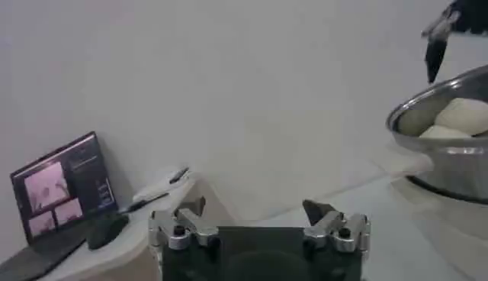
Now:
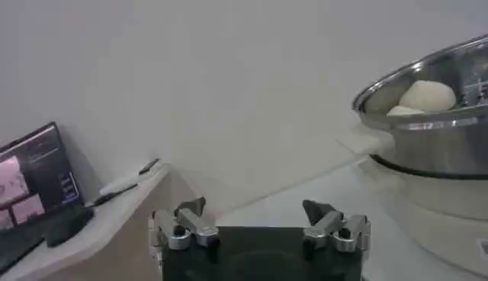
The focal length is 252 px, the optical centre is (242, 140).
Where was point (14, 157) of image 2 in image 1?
[59, 163]
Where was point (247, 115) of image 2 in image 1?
[275, 128]
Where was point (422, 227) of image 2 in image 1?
[463, 252]
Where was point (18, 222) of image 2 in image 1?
[59, 223]
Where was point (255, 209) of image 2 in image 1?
[281, 222]
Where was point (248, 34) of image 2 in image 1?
[278, 50]
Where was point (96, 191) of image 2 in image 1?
[129, 197]
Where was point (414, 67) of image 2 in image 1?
[451, 84]
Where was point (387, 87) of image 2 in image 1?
[422, 105]
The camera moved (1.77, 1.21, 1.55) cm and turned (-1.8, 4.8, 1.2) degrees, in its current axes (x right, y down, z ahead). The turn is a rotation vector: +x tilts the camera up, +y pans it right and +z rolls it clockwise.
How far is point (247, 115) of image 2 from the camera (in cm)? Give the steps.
In image 1: (275, 128)
Lens distortion: small
Without the rotation = (275, 128) rotated by (1.8, -4.8, -1.2) degrees = (253, 120)
Disparity in x = 253 - 247 = 6 px, too small to triangulate
Estimated depth ≈ 67.0 cm
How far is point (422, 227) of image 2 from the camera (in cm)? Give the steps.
In image 1: (463, 252)
Lens distortion: small
Without the rotation = (463, 252) rotated by (1.8, -4.8, -1.2) degrees = (428, 232)
Disparity in x = 428 - 422 = 6 px, too small to triangulate
Estimated depth ≈ 32.8 cm
